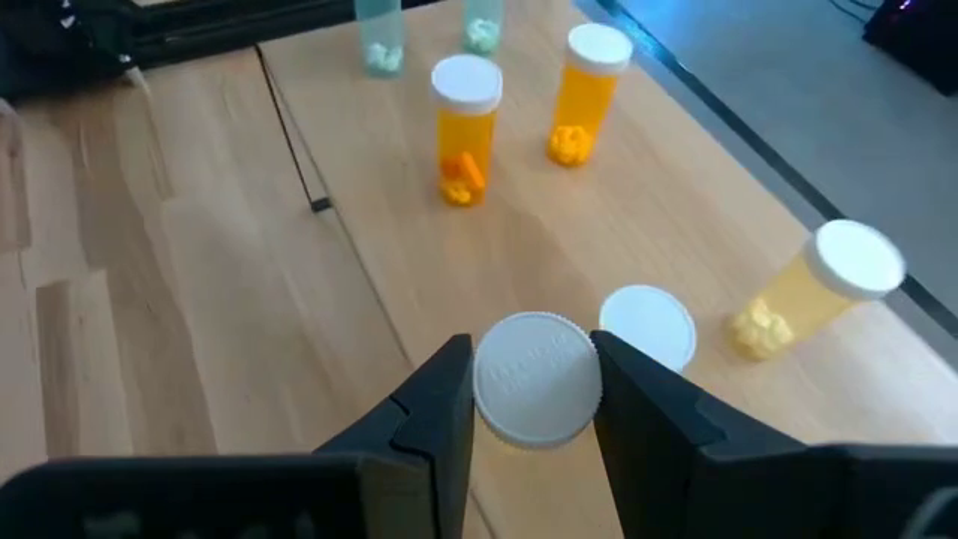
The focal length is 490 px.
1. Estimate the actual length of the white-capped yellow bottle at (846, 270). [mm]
Best guess, 64 mm.
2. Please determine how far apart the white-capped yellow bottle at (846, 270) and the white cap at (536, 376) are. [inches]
approx 4.4 in
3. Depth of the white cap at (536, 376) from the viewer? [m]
0.093 m, roughly.
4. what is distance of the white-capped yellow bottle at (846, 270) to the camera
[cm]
Close to 14.4 cm.
